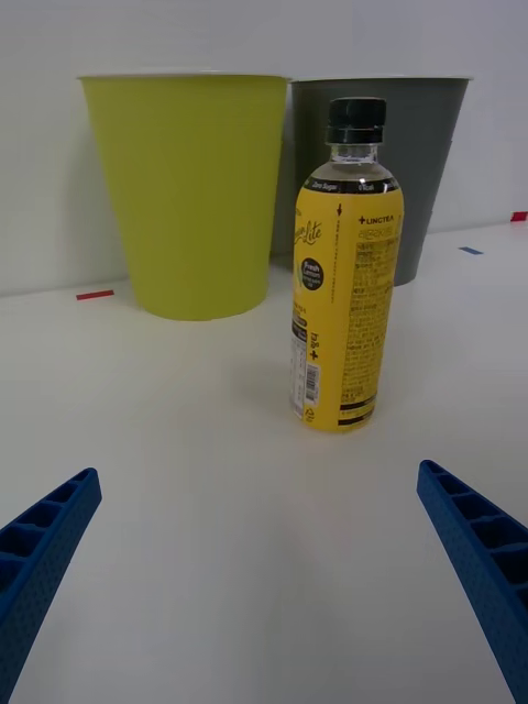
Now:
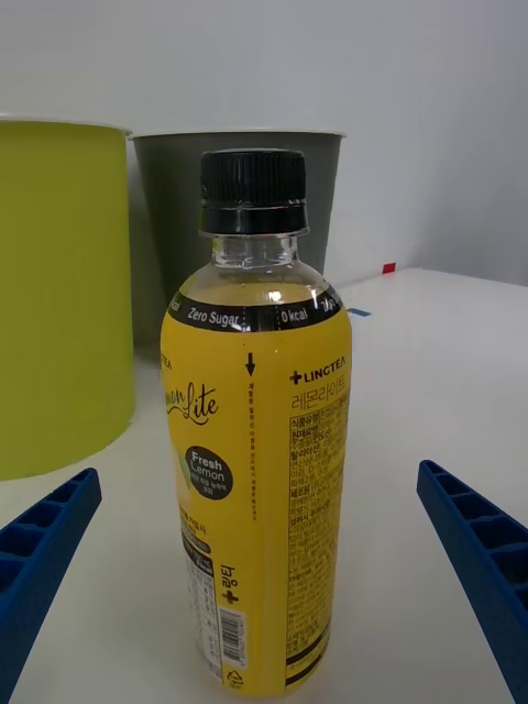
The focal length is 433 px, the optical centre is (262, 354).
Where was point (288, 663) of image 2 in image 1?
[341, 409]
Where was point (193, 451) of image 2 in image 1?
[305, 261]
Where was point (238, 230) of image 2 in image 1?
[344, 141]
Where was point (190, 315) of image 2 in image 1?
[313, 185]
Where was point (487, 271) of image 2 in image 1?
out of view
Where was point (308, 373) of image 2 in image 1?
[369, 219]
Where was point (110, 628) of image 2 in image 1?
[242, 391]
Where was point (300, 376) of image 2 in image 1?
[364, 220]
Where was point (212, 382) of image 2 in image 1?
[320, 219]
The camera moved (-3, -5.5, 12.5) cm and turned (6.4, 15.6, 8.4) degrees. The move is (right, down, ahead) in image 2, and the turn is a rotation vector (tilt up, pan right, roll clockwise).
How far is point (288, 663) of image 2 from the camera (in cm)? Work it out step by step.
In image 1: (341, 409)
Lens distortion: small
With the camera's turn undone = (341, 409) rotated by (-6.4, -15.6, -8.4) degrees = (234, 454)
Shift in y = 454 − 663 = -209 px
Pixels from centre = 454 − 354 = 100 px
Depth = (focal length × move down − pixels from centre × move ahead) / shift = (433 × (-5.5) − 100 × 12.5) / (-209) = (-2381.5 − 1250) / (-209) = -3631.5 / (-209) = 17.4 cm
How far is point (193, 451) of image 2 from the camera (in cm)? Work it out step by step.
In image 1: (305, 261)
Lens distortion: small
With the camera's turn undone = (305, 261) rotated by (-6.4, -15.6, -8.4) degrees = (176, 313)
Shift in y = 313 − 451 = -138 px
Pixels from centre = 313 − 354 = -41 px
Depth = (focal length × move down − pixels from centre × move ahead) / shift = (433 × (-5.5) − (-41) × 12.5) / (-138) = (-2381.5 − (-512.5)) / (-138) = -1869 / (-138) = 13.5 cm
